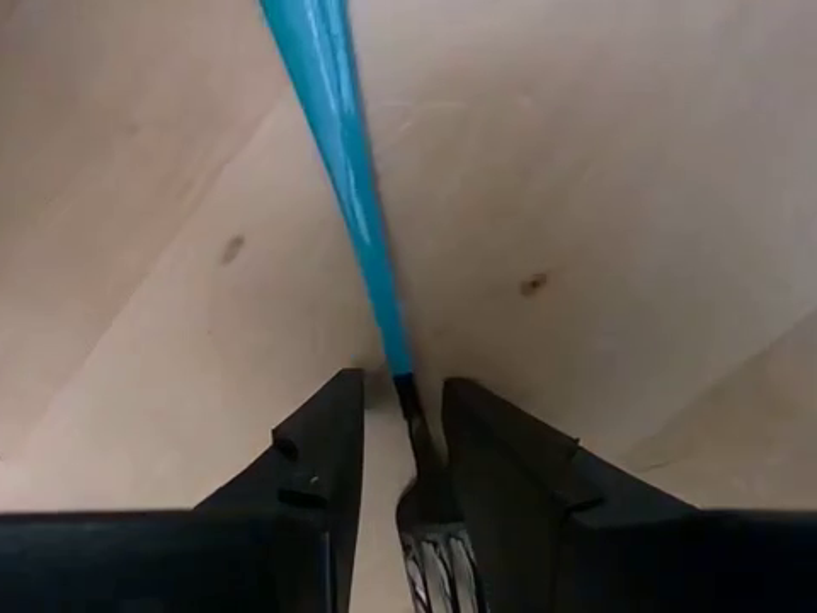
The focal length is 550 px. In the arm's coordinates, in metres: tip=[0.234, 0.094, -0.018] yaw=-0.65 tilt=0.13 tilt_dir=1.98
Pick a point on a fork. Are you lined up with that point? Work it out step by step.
Fork: pixel (407, 409)
Spot straight below the gripper: (413, 408)
Error right in the picture ≈ 0.000 m
Error up in the picture ≈ 0.004 m
Picture right, in the arm's axes = (cos(yaw), sin(yaw)) = (cos(-0.65), sin(-0.65)) = (0.796, -0.605)
Picture up, in the arm's axes = (-sin(yaw), cos(yaw)) = (0.605, 0.796)
Move = error right × picture right + error up × picture up = 0.000 × (0.796, -0.605) + 0.004 × (0.605, 0.796) = (0.002, 0.003) m
Goal = tip + move = (0.234, 0.094) + (0.002, 0.003) = (0.236, 0.097) m
Distance to move = √(0.002² + 0.003²) = 0.004 m
Lined up (within 0.02 m)? 0.004 < 0.02, so yes
